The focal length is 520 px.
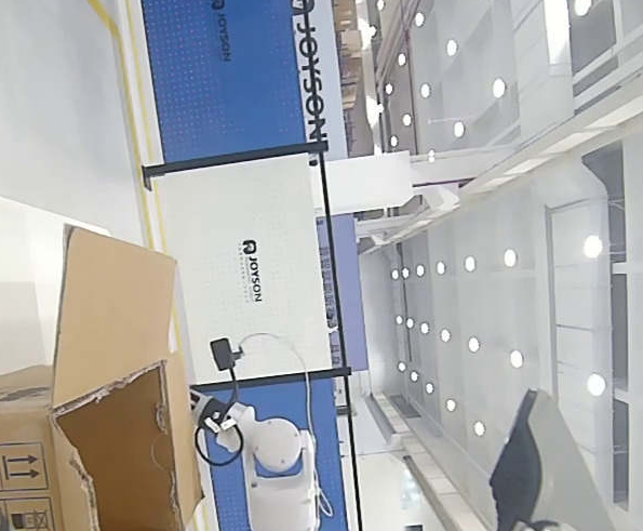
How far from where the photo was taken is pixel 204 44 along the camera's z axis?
10.876 ft

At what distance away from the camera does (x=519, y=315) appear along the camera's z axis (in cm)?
610.4

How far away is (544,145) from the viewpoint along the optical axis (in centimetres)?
496.4

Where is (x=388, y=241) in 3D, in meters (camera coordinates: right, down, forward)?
(0.879, -0.296, 7.170)

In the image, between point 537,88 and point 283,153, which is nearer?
point 283,153

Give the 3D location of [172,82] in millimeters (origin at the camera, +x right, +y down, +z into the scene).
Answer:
(-901, -1090, 3308)

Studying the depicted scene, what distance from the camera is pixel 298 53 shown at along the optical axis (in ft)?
10.88

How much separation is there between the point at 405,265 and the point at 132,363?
7.05 metres

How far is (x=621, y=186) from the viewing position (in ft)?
15.77

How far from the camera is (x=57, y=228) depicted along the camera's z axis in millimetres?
722

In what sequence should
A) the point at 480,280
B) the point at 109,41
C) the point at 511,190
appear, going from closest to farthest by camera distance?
1. the point at 109,41
2. the point at 511,190
3. the point at 480,280

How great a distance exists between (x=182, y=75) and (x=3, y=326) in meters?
3.05

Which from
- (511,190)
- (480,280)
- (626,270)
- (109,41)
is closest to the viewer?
(109,41)

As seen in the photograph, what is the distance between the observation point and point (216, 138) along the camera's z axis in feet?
10.85

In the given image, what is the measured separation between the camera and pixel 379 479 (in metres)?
6.26

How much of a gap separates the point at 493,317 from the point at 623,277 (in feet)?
6.07

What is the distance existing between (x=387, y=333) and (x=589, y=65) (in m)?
3.86

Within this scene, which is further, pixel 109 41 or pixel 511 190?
pixel 511 190

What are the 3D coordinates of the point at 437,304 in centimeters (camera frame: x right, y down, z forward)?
(158.6, 54.0, 732.1)

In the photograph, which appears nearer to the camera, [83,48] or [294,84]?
[83,48]

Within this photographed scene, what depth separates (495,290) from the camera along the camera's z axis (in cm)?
651.1

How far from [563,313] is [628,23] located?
249.9 cm

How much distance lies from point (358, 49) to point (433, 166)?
2.32 metres
